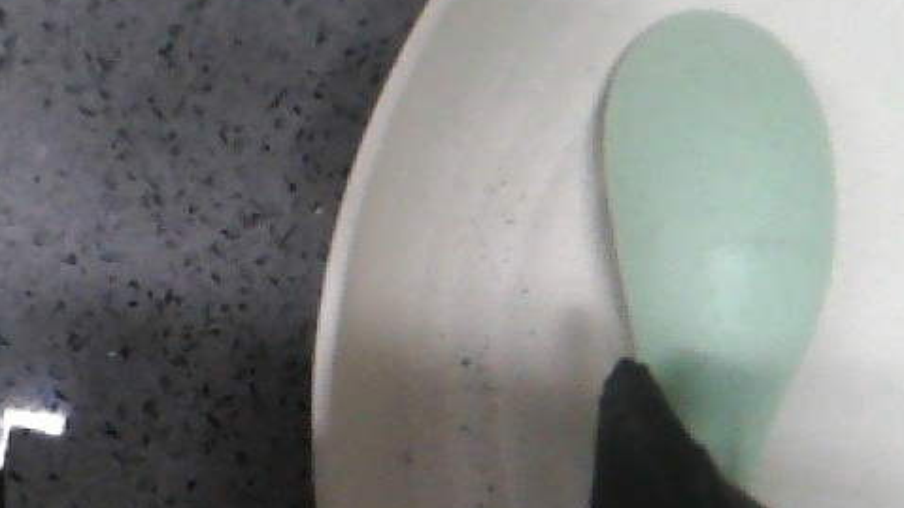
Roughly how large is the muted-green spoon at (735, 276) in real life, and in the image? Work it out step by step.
Actual size ≈ 6.8 cm
Edges: (691, 11), (763, 440)
Size in pixels = √((763 - 691)² + (440 - 11)²) = 435 px
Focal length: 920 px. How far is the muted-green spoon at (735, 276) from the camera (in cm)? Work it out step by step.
Depth = focal length × actual size / size in pixels = 920 × 6.8 / 435 = 14.4 cm
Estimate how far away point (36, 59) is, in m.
0.156
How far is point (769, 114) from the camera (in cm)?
13.9
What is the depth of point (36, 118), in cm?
15.6
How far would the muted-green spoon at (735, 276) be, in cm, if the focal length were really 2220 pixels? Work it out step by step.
Depth = focal length × actual size / size in pixels = 2220 × 6.8 / 435 = 34.7 cm
